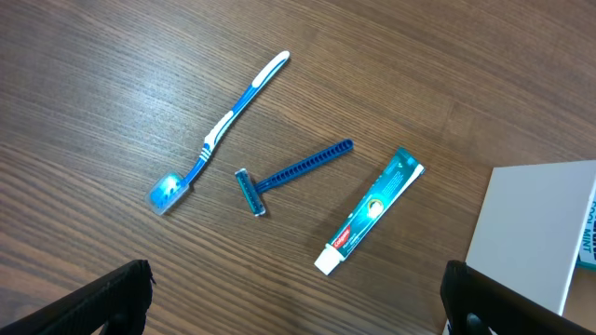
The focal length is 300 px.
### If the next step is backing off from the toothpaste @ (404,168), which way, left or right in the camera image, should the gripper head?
Left

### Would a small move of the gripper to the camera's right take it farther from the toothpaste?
No

